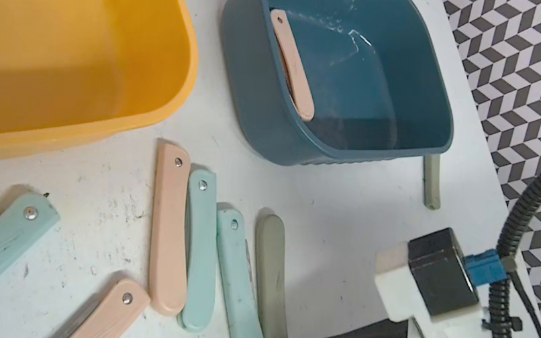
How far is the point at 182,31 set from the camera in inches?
9.85

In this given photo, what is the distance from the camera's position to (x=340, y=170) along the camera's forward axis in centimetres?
43.3

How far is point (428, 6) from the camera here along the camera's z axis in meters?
0.674

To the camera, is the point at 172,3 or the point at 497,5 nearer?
the point at 172,3

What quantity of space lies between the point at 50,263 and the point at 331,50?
0.331 m

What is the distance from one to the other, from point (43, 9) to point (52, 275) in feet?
0.477

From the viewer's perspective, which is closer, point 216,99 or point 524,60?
point 216,99

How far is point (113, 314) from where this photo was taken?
248 millimetres

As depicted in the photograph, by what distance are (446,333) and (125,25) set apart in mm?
247

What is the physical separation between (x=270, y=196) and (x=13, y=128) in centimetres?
19.5

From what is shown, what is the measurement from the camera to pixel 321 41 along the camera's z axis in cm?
45.7

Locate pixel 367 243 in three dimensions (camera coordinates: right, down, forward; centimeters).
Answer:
(8.8, 6.3, 43.5)

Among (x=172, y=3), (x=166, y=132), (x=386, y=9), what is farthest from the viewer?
(x=386, y=9)

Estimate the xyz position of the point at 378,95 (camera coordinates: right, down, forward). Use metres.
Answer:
(0.115, -0.076, 0.499)

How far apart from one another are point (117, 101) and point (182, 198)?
0.235ft

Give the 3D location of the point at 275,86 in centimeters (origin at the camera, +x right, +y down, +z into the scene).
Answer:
(0.3, -5.2, 30.2)

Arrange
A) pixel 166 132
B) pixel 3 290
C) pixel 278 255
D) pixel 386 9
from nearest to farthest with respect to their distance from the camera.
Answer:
pixel 3 290, pixel 166 132, pixel 278 255, pixel 386 9

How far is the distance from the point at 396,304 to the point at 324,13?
29.5 cm

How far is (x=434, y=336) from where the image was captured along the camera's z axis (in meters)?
0.250

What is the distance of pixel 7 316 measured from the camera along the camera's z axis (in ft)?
0.709

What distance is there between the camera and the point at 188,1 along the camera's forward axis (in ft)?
1.139

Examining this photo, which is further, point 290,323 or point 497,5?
point 497,5

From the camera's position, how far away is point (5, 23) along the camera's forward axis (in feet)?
0.778
